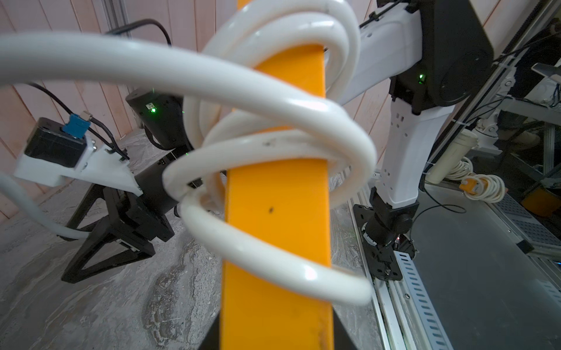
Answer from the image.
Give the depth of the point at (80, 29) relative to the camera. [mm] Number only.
457
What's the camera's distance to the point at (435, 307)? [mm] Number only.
392
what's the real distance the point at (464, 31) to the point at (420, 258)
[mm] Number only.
449
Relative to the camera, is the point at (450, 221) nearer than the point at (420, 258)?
No
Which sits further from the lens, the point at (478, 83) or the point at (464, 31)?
point at (478, 83)
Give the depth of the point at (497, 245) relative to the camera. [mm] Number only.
549
